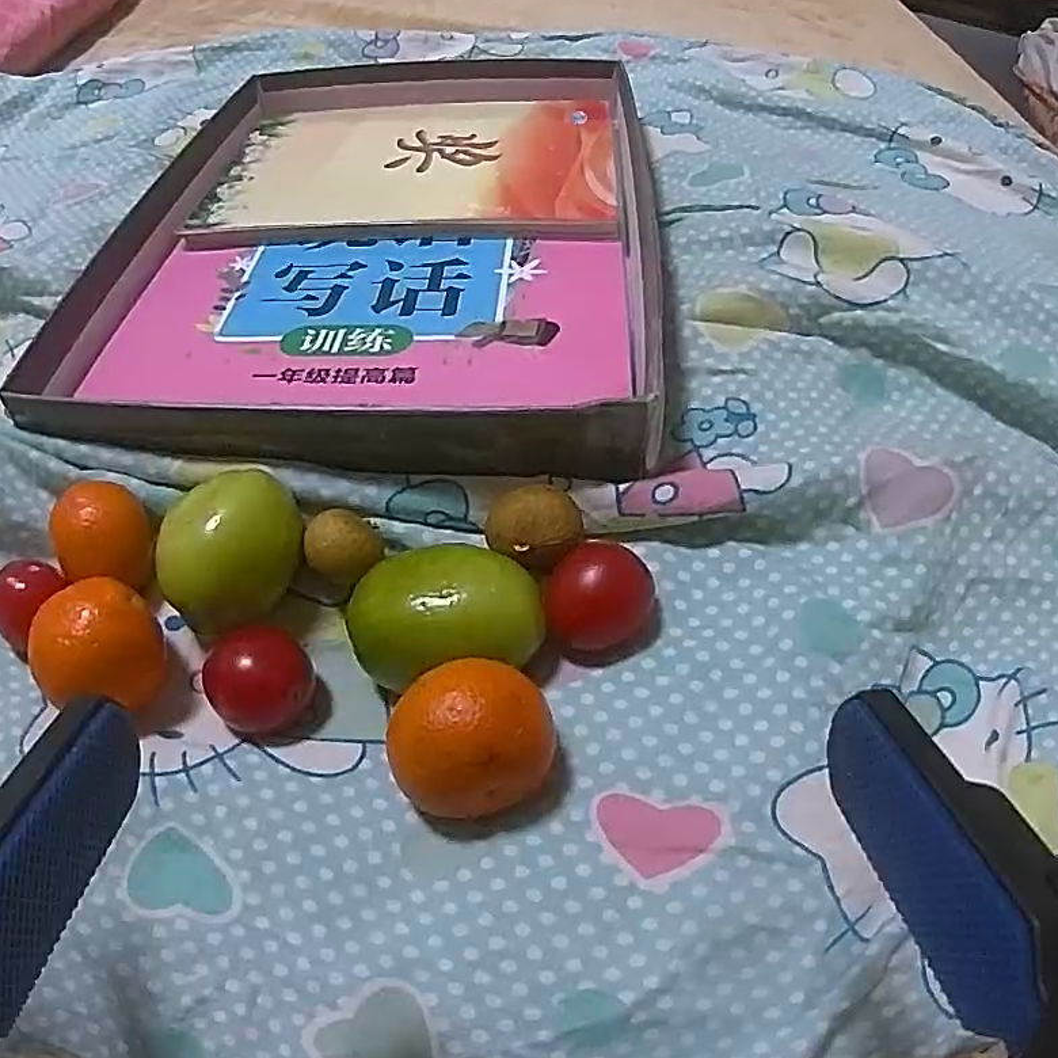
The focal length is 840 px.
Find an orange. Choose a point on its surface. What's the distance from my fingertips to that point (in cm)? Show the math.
Where the fingertips would meet: at (496, 688), depth ~ 12.9 cm
Orange: at (469, 733), depth ~ 18.3 cm
Ahead = object depth - fingertip depth = 18.3 - 12.9 = 5.4 cm
Right of the fingertips ~ -0.6 cm
Down from the fingertips ~ 2.6 cm
Straight-line distance = sqrt(ahead**2 + right**2 + down**2) = sqrt(5.4**2 + (-0.6)**2 + 2.6**2) = 6.0 cm
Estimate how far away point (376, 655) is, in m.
0.214
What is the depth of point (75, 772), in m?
0.089
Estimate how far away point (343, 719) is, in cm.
22.1
